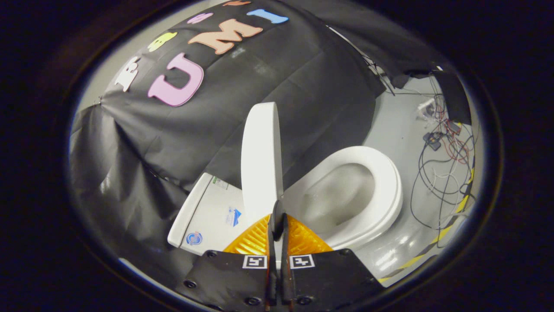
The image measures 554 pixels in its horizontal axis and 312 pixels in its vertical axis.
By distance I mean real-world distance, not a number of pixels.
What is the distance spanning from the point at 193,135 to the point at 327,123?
67.1cm

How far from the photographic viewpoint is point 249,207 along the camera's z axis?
0.466 feet

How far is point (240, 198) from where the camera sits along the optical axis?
0.44 metres

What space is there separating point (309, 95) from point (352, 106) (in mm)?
273

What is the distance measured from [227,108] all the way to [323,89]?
1.584 ft

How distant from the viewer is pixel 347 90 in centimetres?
63.3

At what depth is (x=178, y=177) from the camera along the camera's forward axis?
60.8cm

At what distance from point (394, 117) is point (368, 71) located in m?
0.40

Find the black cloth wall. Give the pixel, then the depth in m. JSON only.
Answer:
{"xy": [216, 117], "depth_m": 0.575}

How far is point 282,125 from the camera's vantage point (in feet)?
2.10

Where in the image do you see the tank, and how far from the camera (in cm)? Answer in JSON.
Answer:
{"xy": [207, 214], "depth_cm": 31.5}

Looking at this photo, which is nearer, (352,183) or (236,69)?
(352,183)

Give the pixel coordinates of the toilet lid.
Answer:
(259, 160)

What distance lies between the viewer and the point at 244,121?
608mm

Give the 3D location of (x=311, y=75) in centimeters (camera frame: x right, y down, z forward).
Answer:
(15.7, -49.5, 57.0)

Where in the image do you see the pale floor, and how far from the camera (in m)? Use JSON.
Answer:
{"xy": [398, 125], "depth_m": 0.596}

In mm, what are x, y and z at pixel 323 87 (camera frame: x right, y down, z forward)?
(220, -434, 604)

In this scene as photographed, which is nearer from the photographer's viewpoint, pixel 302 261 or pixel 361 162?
pixel 302 261

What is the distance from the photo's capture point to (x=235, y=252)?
75mm

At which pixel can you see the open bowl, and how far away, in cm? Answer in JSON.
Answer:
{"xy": [340, 195], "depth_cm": 38.3}

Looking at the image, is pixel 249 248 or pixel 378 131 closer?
pixel 249 248

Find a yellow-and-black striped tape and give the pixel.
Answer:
(437, 240)

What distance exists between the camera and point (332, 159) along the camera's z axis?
0.38 m
